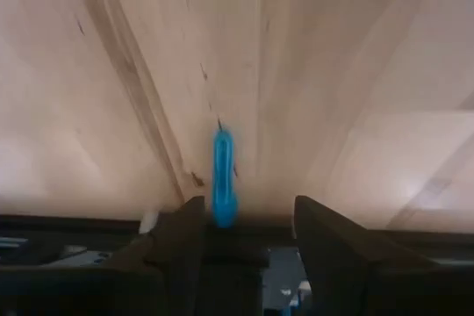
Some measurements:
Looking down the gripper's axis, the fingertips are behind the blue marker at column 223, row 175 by four centimetres.
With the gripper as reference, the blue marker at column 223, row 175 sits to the left.
